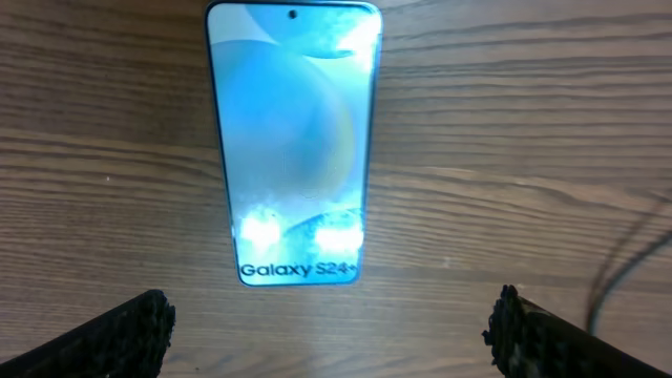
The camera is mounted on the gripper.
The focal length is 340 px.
I'd like to know the distance between the surface at [98, 238] and the surface at [100, 67].
Options: 99 millimetres | 48 millimetres
99 millimetres
The surface at [57, 55] — depth?
Options: 27 millimetres | 150 millimetres | 84 millimetres | 47 millimetres
150 millimetres
Camera distance of the surface at [288, 127]?
Options: 164 millimetres | 251 millimetres
164 millimetres
